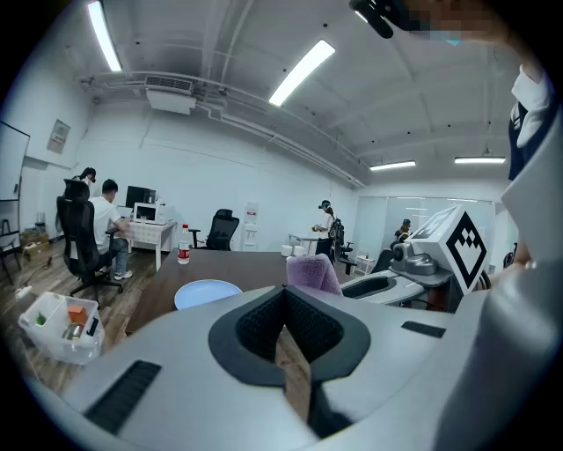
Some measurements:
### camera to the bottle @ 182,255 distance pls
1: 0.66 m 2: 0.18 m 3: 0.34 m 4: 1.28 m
1: 0.66 m

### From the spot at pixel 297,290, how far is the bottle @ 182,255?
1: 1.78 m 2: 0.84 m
2: 0.84 m

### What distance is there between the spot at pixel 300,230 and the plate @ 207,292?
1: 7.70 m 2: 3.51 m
2: 3.51 m

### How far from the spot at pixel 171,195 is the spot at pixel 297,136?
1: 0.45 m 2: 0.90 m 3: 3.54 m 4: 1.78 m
3: 3.54 m

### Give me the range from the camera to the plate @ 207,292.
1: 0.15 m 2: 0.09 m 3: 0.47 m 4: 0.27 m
3: 0.47 m

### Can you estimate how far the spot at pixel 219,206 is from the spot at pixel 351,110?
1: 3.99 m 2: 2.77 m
1: 3.99 m

